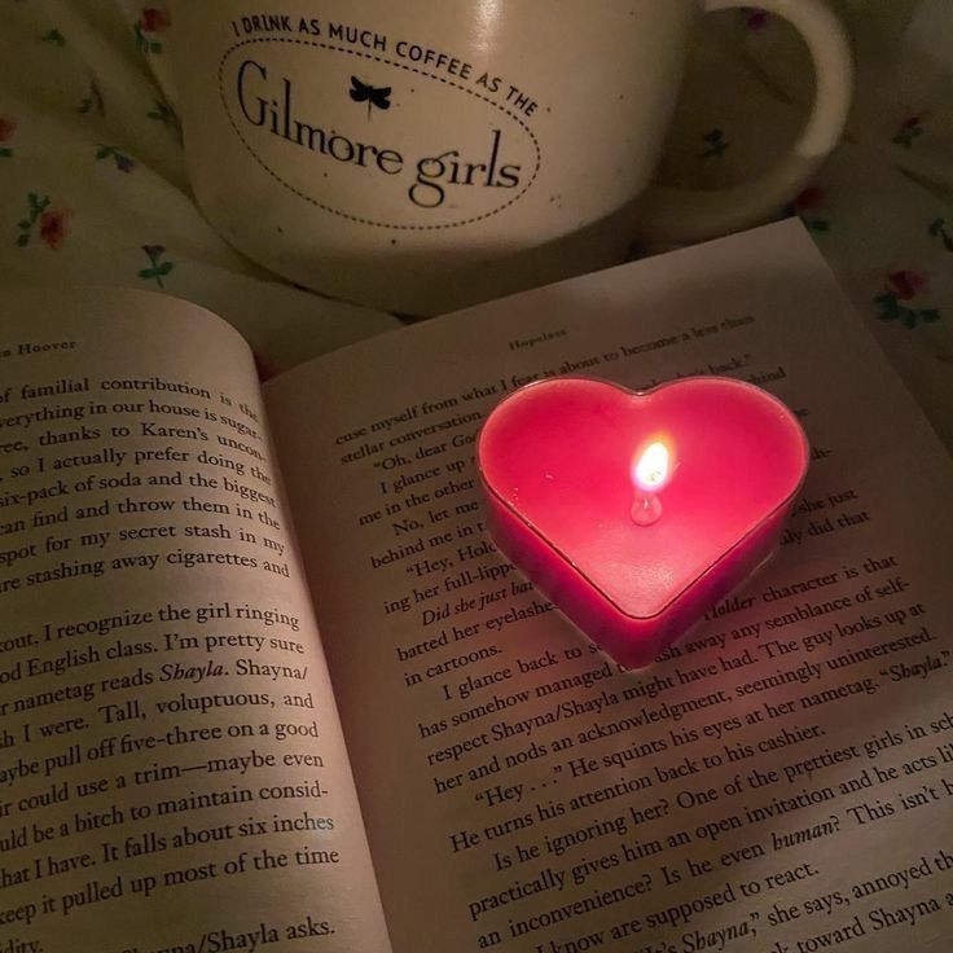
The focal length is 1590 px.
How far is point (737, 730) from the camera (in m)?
0.275
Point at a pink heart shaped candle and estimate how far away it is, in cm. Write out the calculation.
Location: (640, 499)
Opposite edges: (490, 514), (803, 481)
Size in the image = √((803 − 490)² + (514 − 481)²) = 315 px
Physical size ≈ 5.9 cm
Distance from the camera = focal length × physical size / size in the image = 1590 × 5.9 / 315 = 29.8 cm
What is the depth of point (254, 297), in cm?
34.0
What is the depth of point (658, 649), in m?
0.282
